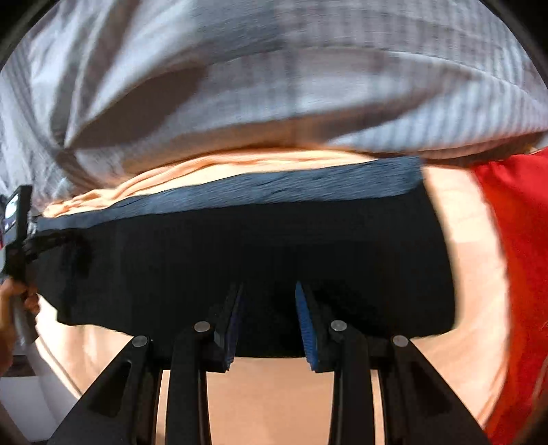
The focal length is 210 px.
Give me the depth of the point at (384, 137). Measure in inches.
The z-distance from the camera to the point at (384, 137) is 6.5 inches.

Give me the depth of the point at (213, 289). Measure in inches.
Looking through the camera, the point at (213, 289) is about 6.1 inches away.

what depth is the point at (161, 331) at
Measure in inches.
From where the picture was taken, the point at (161, 331) is about 5.7 inches away.

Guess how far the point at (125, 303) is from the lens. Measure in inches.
The camera depth at the point at (125, 303) is 6.3 inches.

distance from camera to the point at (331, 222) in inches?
The photo places the point at (331, 222) at a depth of 6.5 inches.

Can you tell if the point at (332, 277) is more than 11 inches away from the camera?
nope

